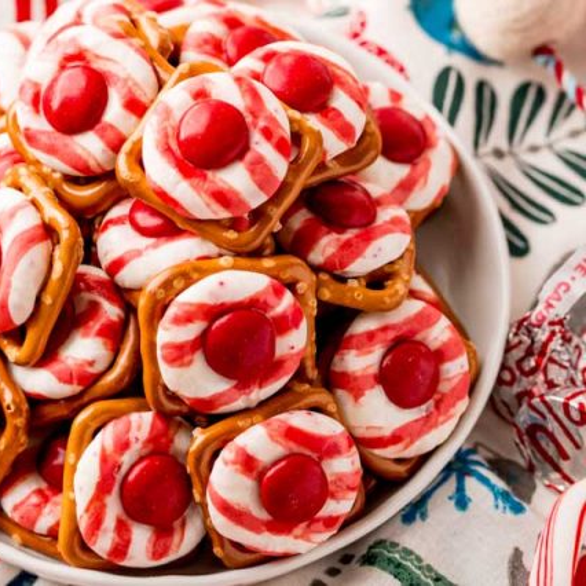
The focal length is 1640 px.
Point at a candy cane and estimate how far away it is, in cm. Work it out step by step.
Pixel: (561, 74)
Opposite edges: (538, 47), (585, 109)
Span in the image = √((585 − 538)² + (109 − 47)²) = 78 px
Actual span ≈ 1.6 cm
Depth = focal length × actual span ÷ span in the image = 1640 × 1.6 ÷ 78 = 33.6 cm
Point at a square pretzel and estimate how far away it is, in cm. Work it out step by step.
Pixel: (413, 464)
Opposite edges: (388, 478), (454, 312)
Span in the image = √((454 − 388)² + (478 − 312)²) = 179 px
Actual span ≈ 3.1 cm
Depth = focal length × actual span ÷ span in the image = 1640 × 3.1 ÷ 179 = 28.4 cm
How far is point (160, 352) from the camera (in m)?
0.27
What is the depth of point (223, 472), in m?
0.27
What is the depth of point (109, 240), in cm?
28.0
